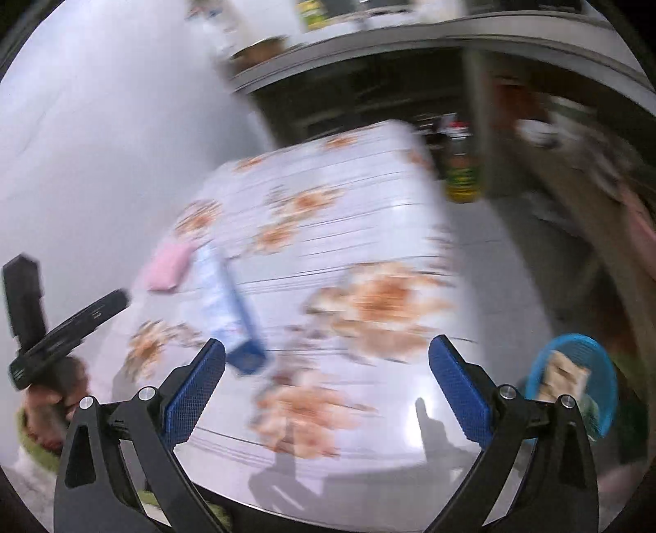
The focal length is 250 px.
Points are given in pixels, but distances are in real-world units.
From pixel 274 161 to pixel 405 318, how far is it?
1.795 ft

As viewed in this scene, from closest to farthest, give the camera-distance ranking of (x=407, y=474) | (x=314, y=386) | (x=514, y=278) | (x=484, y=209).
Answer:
(x=407, y=474)
(x=314, y=386)
(x=514, y=278)
(x=484, y=209)

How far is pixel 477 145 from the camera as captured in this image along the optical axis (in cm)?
79.0

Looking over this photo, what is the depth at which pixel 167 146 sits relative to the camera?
0.551m

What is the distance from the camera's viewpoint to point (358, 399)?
0.177 metres

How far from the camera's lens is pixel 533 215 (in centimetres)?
75.9

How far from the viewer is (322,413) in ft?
0.583

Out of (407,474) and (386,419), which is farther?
(386,419)

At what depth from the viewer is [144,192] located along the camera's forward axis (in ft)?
1.580

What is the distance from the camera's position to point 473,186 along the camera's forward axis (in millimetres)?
890

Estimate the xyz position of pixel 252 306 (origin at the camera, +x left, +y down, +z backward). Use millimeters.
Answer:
(84, 42, -283)

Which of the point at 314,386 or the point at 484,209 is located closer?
the point at 314,386

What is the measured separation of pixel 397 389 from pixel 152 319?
365mm

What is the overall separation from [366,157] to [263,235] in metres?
0.250

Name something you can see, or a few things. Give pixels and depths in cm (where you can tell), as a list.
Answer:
- blue basket (574, 381)
- oil bottle (461, 172): 85.0 cm

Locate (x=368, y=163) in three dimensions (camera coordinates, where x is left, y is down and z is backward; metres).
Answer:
(-0.080, -0.195, -0.426)

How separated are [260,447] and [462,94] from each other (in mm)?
1665

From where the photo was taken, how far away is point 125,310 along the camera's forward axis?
1.186 feet
